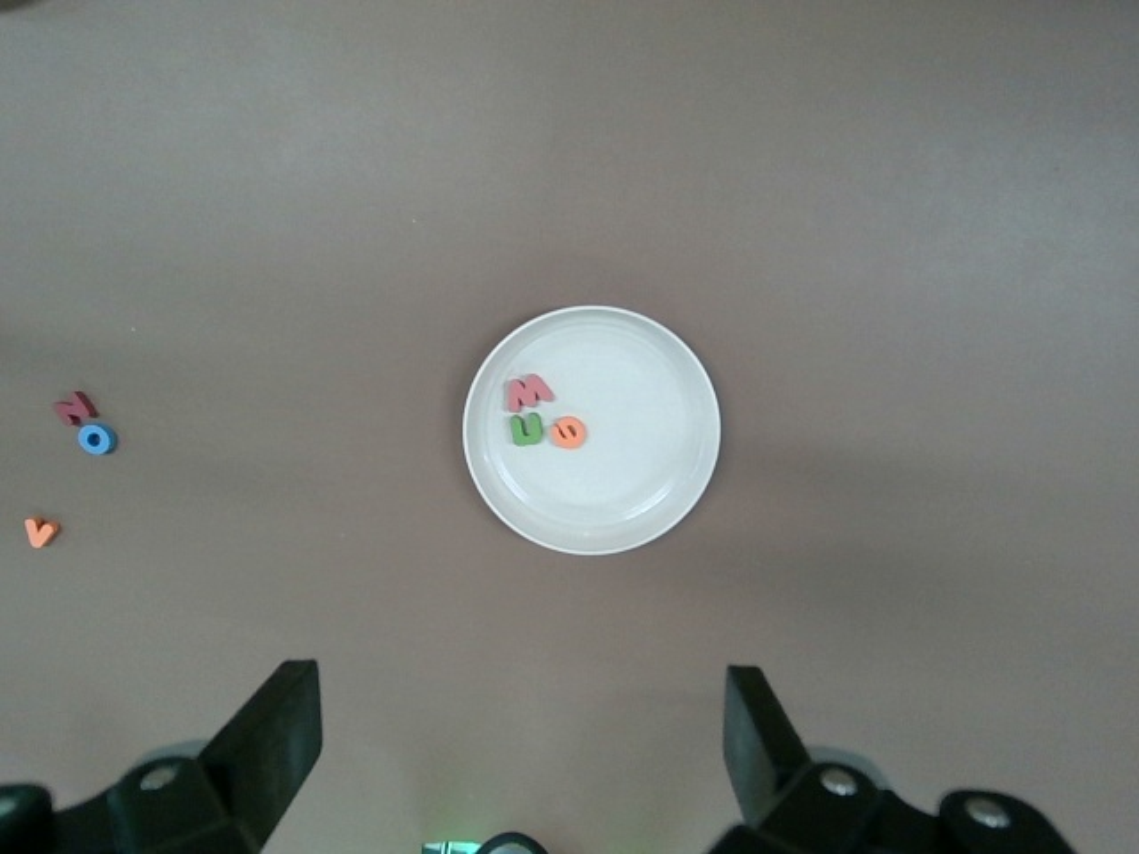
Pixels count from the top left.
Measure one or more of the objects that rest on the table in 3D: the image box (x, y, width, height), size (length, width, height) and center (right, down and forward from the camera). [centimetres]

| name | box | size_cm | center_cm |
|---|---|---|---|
| white plate | [463, 306, 258, 249] | [19.4, 19.3, 1.8] | [1.8, 0.5, 54.6] |

